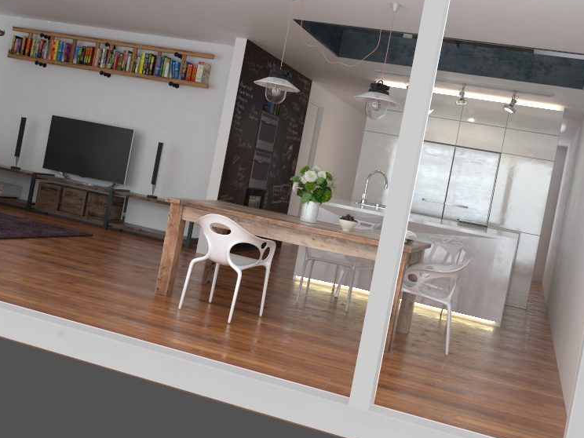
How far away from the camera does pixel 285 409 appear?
3.12 m

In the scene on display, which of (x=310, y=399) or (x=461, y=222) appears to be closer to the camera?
(x=310, y=399)

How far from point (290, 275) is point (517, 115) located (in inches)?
136

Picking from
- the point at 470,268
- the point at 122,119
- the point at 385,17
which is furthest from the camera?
the point at 122,119

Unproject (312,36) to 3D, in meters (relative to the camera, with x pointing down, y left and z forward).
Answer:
(-1.86, -0.21, 7.04)

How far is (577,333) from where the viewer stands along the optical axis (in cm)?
427

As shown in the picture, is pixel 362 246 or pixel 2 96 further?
pixel 2 96

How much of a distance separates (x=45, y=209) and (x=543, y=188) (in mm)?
6209

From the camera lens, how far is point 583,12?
14.8ft

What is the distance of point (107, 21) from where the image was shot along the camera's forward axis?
8.55 meters

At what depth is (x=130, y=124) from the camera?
9.01 metres

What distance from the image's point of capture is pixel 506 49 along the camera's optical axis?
722 centimetres

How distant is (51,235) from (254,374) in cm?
473

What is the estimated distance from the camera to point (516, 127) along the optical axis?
8365mm

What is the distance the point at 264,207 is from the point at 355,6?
4.26 metres

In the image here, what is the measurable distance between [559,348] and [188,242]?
4.44m

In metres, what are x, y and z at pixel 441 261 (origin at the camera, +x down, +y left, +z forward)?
(0.42, -1.47, 6.81)

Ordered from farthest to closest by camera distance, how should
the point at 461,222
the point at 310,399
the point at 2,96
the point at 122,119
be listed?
the point at 2,96, the point at 122,119, the point at 461,222, the point at 310,399

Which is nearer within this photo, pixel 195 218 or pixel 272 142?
pixel 195 218

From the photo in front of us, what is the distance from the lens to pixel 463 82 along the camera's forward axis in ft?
25.9

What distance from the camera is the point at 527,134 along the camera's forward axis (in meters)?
8.32

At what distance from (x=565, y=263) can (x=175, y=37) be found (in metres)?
5.35

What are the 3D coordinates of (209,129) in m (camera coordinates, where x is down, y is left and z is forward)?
(-1.10, 1.02, 8.64)
